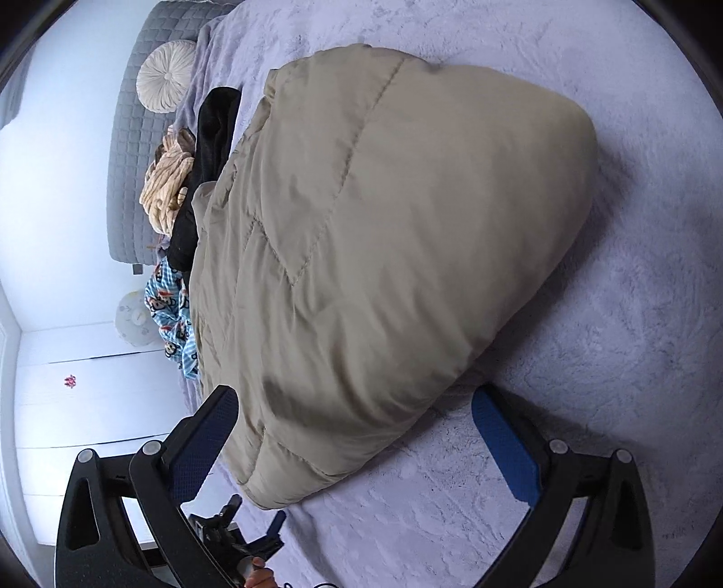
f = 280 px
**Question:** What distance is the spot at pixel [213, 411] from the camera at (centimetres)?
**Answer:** 8.7 cm

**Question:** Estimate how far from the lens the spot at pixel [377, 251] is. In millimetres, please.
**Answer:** 72 mm

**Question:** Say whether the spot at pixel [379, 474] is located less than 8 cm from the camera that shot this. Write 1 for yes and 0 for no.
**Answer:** 0

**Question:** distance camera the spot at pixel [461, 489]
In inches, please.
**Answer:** 4.5 in

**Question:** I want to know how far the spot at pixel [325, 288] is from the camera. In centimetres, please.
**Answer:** 8.8 cm

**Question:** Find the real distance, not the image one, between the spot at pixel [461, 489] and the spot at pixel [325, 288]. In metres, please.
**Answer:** 0.121 m

